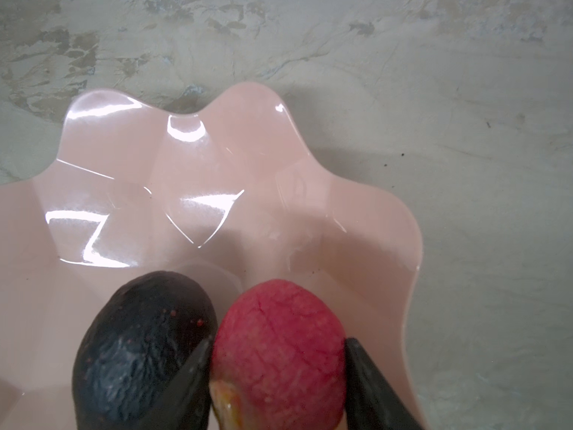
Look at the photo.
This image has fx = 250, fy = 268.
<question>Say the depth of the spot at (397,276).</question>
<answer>11.4 cm</answer>
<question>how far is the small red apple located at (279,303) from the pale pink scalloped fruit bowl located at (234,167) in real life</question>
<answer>10.5 cm</answer>
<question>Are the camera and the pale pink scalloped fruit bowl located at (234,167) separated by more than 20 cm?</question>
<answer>nope</answer>
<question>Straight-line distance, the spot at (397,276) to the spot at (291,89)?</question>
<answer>17.4 cm</answer>
